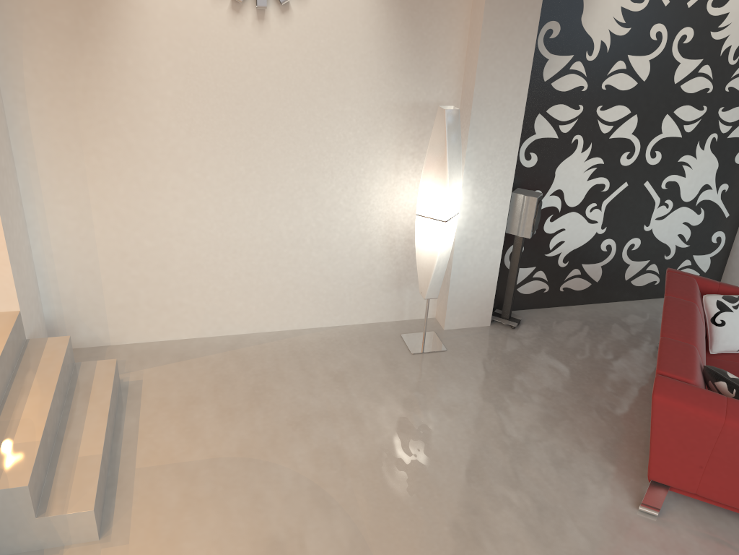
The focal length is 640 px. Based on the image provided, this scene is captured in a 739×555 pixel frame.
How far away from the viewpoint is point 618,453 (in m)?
3.89

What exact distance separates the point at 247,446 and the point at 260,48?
96.0 inches

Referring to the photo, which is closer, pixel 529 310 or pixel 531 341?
pixel 531 341

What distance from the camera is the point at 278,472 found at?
3.58m

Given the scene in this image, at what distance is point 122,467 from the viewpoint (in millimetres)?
3555

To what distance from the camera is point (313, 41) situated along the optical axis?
13.4ft

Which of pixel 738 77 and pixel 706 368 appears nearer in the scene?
pixel 706 368

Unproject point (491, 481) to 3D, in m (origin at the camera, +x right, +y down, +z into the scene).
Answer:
(0.69, 1.15, 3.61)

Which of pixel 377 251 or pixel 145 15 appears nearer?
pixel 145 15

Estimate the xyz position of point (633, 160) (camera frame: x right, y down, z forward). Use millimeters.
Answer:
(2097, -932, 5088)

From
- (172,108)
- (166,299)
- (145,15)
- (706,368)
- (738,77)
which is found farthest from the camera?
(738,77)

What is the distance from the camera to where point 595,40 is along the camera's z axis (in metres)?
4.56

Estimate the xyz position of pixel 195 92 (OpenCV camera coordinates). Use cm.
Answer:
(-109, -116, 402)

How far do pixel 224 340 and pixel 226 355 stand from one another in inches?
8.6

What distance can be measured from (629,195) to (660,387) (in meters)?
2.38

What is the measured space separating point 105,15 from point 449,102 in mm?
2250

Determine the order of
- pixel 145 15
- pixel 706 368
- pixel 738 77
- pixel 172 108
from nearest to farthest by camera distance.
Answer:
pixel 706 368 < pixel 145 15 < pixel 172 108 < pixel 738 77

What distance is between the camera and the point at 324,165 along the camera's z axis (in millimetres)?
4448

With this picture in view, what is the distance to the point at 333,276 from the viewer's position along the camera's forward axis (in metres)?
4.86

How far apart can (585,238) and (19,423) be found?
425 cm

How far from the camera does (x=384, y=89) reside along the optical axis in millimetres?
4320

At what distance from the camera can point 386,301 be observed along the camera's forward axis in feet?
16.7

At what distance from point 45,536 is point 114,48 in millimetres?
2693
